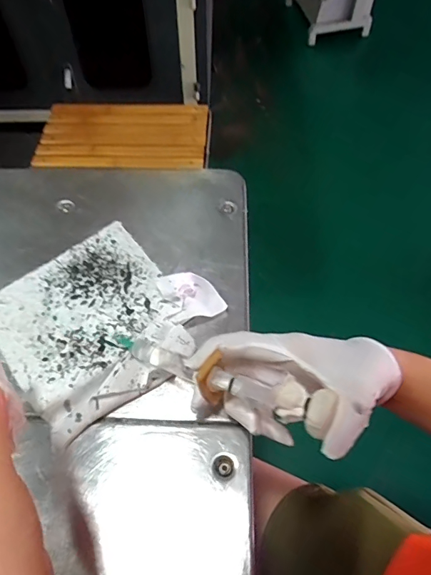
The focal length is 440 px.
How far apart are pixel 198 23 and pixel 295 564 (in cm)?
142.4

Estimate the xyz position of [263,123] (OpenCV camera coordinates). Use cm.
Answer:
(20.8, -72.0, 195.5)

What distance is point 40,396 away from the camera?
34.6 cm

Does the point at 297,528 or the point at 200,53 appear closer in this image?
the point at 297,528

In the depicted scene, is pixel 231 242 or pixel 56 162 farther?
pixel 56 162

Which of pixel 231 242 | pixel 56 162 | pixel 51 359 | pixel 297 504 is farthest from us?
pixel 56 162

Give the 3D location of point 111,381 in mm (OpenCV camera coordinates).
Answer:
(-85, 77, 350)

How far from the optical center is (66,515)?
0.32 metres

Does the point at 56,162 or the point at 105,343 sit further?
the point at 56,162

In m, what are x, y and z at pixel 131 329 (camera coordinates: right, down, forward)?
(-0.074, 0.037, 0.376)

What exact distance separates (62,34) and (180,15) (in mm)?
362

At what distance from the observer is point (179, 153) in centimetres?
91.1

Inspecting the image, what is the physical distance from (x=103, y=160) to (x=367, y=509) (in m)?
0.78

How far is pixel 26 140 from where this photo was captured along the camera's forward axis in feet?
5.60

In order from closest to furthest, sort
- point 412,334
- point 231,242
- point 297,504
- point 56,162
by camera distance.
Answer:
point 231,242 → point 297,504 → point 56,162 → point 412,334

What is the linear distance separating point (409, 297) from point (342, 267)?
0.23 meters

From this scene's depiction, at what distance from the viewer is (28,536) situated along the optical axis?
0.21 meters

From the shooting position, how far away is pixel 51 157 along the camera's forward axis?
3.019ft

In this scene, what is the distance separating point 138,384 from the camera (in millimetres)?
359

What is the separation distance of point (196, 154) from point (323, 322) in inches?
31.94

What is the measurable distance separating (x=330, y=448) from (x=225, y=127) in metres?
1.75

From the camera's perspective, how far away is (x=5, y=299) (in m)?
0.40

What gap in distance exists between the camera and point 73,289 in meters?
0.40
